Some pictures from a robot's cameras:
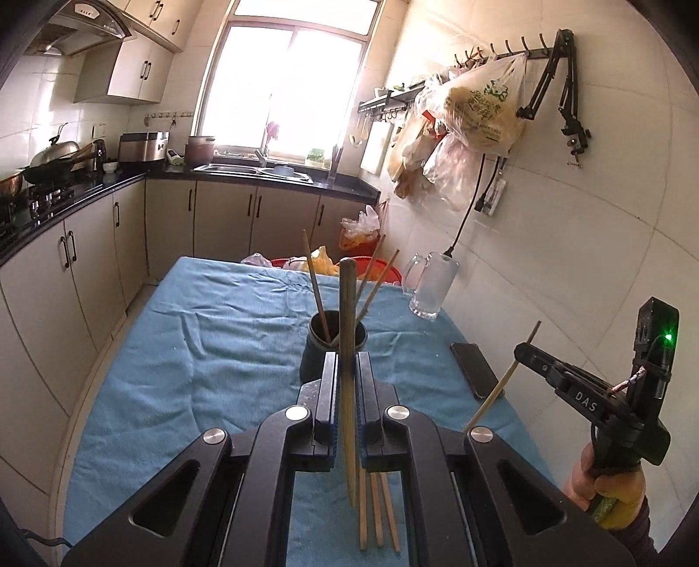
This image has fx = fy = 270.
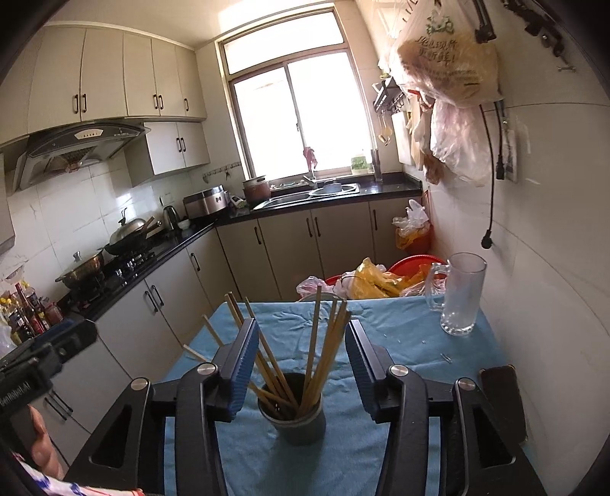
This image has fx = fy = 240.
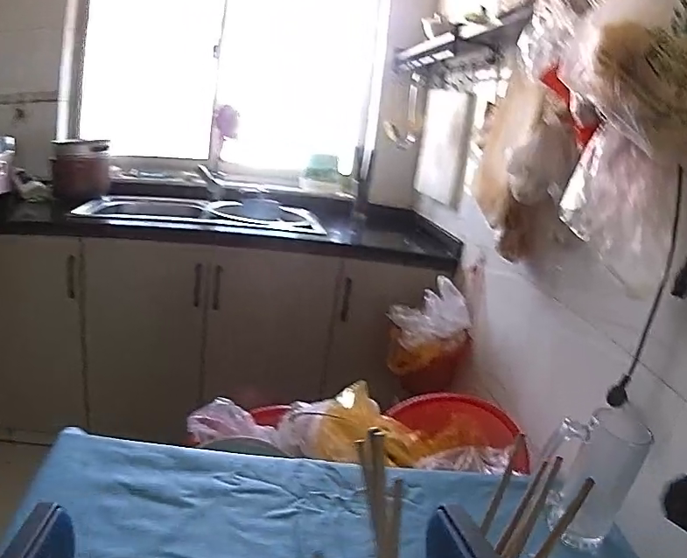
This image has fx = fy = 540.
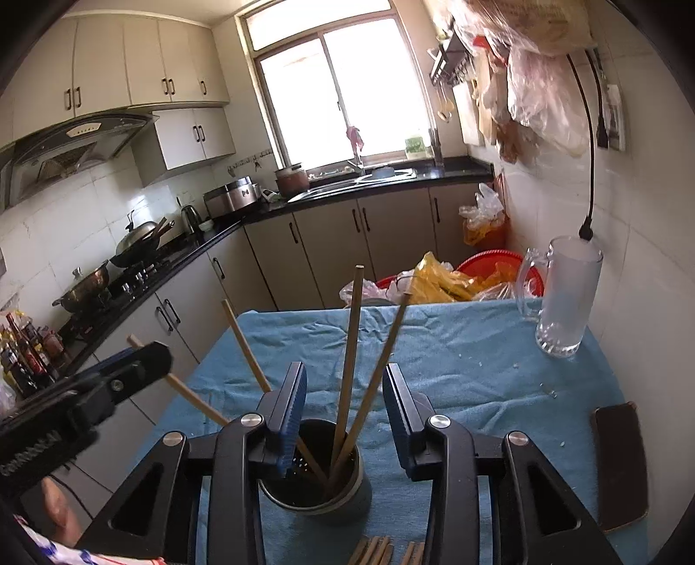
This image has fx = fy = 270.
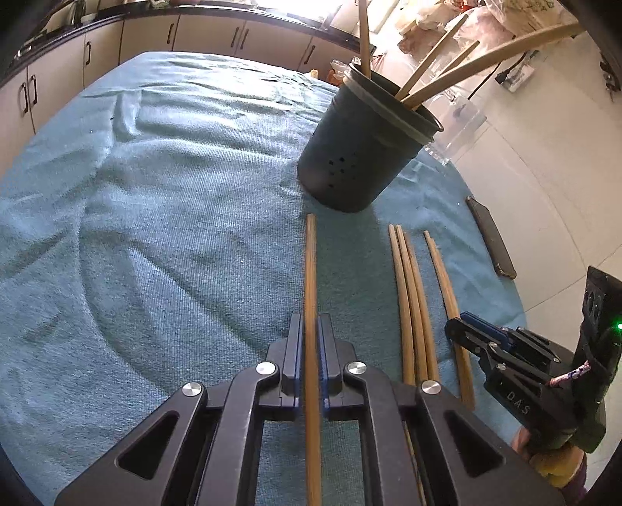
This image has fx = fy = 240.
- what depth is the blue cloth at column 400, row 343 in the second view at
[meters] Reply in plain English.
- It's about 0.411 m away.
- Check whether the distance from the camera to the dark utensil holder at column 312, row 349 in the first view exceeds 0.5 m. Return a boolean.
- False
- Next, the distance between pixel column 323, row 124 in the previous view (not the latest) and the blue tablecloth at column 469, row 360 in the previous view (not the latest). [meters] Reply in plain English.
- approx 1.902 m
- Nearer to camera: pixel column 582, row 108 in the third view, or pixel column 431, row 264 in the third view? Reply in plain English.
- Pretty sure it's pixel column 582, row 108 in the third view.
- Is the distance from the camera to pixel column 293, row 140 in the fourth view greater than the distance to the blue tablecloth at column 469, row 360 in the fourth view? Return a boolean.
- True
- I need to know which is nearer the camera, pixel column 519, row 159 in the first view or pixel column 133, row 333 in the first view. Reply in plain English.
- Pixel column 133, row 333 in the first view, by the look of it.
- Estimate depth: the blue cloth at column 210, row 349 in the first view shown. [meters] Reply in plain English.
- Somewhere near 0.377 m.
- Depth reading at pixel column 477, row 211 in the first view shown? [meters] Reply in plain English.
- The depth is 0.719 m.
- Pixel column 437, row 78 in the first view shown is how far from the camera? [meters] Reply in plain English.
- I'd estimate 0.700 m.
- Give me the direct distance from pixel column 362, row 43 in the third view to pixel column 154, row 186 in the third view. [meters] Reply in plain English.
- ~0.960 m
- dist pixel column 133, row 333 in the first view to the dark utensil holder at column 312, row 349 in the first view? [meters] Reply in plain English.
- Roughly 0.311 m.
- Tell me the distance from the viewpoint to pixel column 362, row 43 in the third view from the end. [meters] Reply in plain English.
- Looks like 1.941 m.
